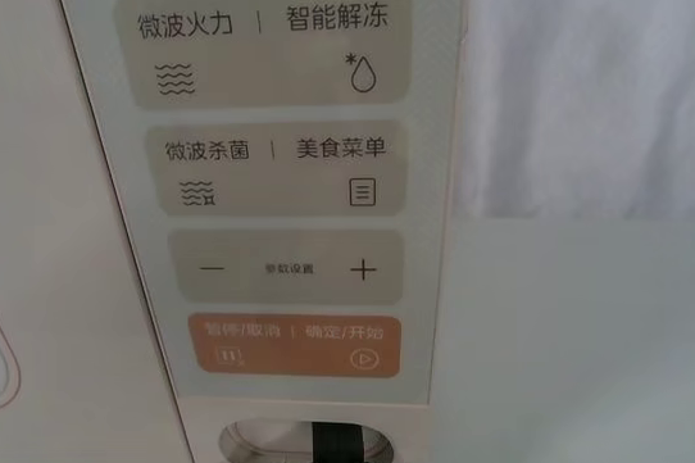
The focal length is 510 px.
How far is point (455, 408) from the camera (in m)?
0.227
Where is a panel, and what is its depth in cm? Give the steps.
Position in the image: (273, 181)
Opposite edges: (112, 171), (449, 171)
Size in pixels = 449 - 112 = 337 px
True size ≈ 7.6 cm
Distance = focal length × true size / size in pixels = 510 × 7.6 / 337 = 11.5 cm
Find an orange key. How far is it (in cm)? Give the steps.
Position in the image: (282, 346)
Opposite edges: (192, 342), (400, 347)
Size in pixels = √((400 - 192)² + (347 - 342)²) = 208 px
True size ≈ 5.8 cm
Distance = focal length × true size / size in pixels = 510 × 5.8 / 208 = 14.2 cm
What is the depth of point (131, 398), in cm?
16.1
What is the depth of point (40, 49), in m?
0.104
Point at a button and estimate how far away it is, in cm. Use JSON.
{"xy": [285, 441], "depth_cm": 17.3}
